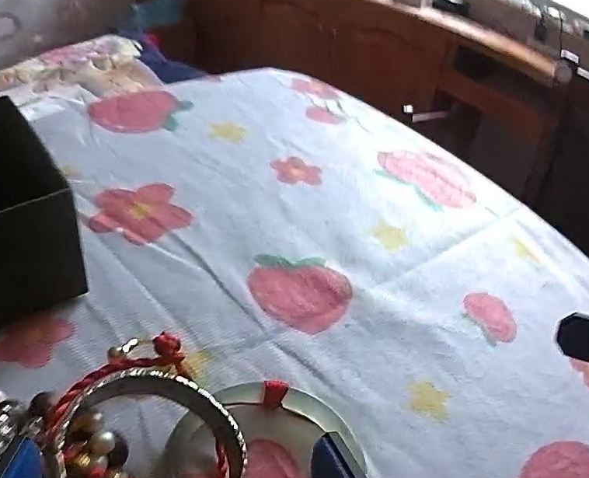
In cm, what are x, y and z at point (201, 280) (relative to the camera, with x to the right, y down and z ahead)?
(-4.3, 1.9, 22.0)

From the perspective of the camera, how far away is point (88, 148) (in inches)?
11.84

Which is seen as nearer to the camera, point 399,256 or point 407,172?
point 399,256

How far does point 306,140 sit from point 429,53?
42.40 inches

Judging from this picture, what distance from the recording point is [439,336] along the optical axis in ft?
0.73

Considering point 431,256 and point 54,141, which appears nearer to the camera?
point 431,256

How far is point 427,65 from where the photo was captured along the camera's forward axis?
126.7cm

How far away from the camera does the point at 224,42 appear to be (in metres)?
1.77

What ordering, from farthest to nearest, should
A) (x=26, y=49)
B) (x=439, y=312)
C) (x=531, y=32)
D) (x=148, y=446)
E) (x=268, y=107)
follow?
1. (x=26, y=49)
2. (x=531, y=32)
3. (x=268, y=107)
4. (x=439, y=312)
5. (x=148, y=446)

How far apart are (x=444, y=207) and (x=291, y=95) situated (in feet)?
0.59

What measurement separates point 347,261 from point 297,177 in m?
0.08

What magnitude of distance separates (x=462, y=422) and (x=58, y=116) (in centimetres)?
34.2

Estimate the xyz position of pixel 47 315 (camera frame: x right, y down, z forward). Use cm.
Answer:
(-10.6, 3.1, 18.5)

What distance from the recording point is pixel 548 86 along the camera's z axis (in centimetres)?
105.3

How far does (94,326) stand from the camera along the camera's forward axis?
7.34 inches

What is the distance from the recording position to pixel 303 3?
147.1cm

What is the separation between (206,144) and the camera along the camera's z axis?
324mm
